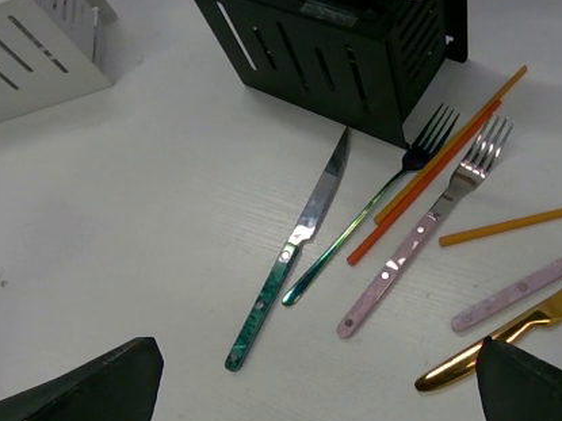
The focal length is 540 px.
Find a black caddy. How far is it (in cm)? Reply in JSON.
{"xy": [333, 34], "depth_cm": 36.3}
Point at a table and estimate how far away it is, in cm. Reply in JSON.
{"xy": [88, 224], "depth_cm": 51.8}
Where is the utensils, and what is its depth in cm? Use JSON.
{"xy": [408, 249], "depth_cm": 41.3}
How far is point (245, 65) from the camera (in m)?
0.484
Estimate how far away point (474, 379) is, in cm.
37.1
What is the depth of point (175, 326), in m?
0.451
